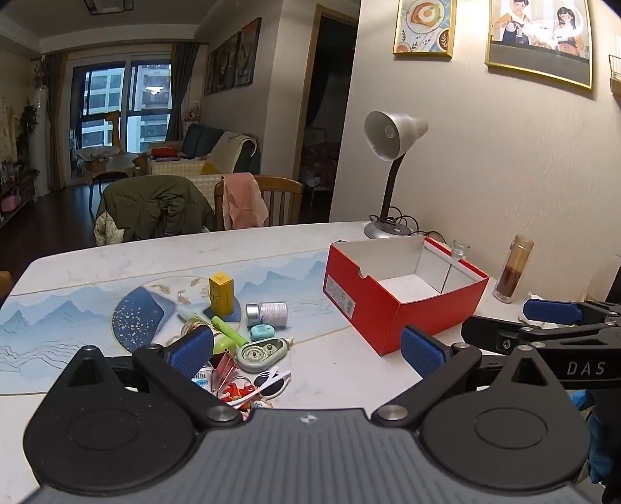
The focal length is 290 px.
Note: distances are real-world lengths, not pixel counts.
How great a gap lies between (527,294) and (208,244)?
96.2cm

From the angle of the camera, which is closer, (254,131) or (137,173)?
(254,131)

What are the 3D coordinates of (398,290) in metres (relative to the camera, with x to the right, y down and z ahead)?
(0.213, 0.075, 0.658)

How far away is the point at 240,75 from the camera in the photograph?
252.0 centimetres

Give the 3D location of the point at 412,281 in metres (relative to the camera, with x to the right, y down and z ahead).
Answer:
(0.267, 0.058, 0.703)

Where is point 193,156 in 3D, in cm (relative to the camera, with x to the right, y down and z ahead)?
(-147.0, -133.0, 340.7)

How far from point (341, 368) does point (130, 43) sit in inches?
205.70

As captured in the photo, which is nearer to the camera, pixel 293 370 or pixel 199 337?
pixel 199 337

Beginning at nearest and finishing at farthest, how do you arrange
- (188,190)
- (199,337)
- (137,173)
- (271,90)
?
1. (199,337)
2. (188,190)
3. (271,90)
4. (137,173)

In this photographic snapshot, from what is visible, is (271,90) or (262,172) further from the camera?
(262,172)

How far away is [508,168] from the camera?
73.6 cm

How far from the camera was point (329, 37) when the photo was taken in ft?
8.343

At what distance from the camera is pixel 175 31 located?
3006 millimetres

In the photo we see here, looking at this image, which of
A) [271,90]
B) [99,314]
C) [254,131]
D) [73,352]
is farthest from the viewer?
[254,131]

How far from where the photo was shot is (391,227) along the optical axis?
37.40 inches

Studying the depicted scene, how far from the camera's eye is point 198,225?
1.357 metres

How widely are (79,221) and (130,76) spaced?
9.078 ft

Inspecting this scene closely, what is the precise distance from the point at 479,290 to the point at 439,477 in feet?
1.958

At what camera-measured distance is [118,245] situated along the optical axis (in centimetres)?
67.4

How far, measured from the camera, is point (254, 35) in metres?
2.135

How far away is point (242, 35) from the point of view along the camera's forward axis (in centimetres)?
235.1

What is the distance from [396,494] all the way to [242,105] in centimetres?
304.1

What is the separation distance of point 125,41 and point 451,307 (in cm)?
494.1
